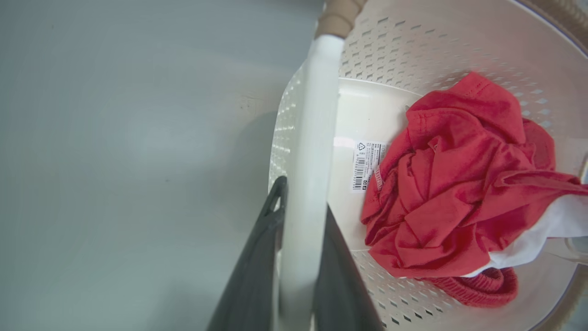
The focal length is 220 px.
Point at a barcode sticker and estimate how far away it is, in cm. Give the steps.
Pixel: (370, 151)
Edge pixels: (367, 187), (372, 141)
Span in the image = √((372 - 367)² + (187 - 141)²) = 46 px
Physical span ≈ 5.1 cm
Distance = focal length × physical span / span in the image = 220 × 5.1 / 46 = 24.4 cm
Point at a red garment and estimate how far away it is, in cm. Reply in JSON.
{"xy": [466, 184], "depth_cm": 19.3}
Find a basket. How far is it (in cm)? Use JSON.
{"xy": [407, 47], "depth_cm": 17.1}
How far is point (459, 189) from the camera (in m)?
0.195
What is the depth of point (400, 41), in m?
0.164
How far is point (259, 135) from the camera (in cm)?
22.2
